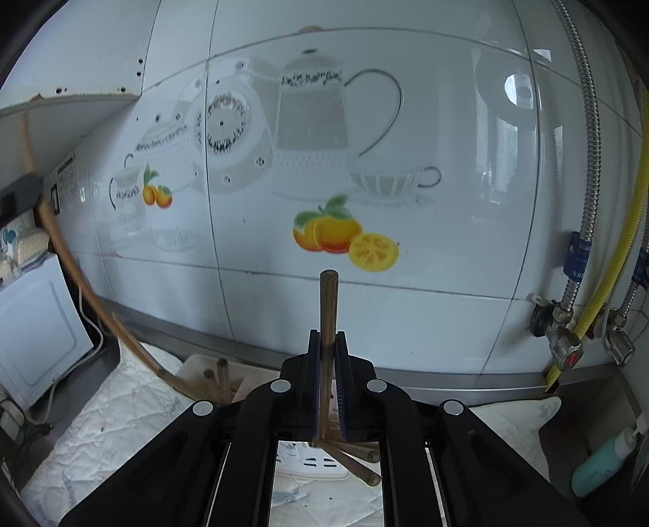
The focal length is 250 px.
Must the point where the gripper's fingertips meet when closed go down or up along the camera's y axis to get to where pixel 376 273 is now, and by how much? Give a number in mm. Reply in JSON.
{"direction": "up", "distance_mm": 39}

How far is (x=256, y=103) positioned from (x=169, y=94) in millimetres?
134

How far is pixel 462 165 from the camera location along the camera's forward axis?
0.564ft

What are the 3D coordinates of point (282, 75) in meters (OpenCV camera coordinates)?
(-0.038, -0.183, 0.172)

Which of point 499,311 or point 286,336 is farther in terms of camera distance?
point 286,336

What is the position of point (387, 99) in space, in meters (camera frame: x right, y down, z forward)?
(0.053, -0.146, 0.164)

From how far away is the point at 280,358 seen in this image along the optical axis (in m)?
0.301

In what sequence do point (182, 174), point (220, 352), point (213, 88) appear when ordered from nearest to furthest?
1. point (213, 88)
2. point (182, 174)
3. point (220, 352)

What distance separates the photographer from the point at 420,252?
0.213 meters

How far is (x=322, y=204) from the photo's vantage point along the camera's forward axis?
217 millimetres

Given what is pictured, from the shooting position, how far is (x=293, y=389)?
76mm

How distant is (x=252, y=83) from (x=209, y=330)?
32.1cm

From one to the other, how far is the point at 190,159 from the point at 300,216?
5.78 inches

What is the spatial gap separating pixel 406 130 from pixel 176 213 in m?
0.266

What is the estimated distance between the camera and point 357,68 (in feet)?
0.514

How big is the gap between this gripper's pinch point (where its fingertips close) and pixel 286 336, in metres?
0.176

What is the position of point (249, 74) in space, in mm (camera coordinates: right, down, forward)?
(-72, -195, 175)

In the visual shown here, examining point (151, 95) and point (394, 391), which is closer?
point (394, 391)

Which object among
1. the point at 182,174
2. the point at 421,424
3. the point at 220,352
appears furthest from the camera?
the point at 220,352

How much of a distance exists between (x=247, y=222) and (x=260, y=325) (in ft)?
0.421

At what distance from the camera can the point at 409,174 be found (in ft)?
0.617

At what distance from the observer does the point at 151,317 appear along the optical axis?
0.362 metres

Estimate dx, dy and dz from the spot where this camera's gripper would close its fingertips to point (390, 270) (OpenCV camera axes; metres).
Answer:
(0.061, -0.041, 0.099)

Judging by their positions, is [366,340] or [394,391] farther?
[366,340]

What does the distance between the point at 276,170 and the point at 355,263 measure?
0.377 feet

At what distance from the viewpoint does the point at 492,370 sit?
0.245 m

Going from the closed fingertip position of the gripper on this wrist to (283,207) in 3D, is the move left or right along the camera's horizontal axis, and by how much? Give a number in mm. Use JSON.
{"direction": "left", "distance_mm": 39}
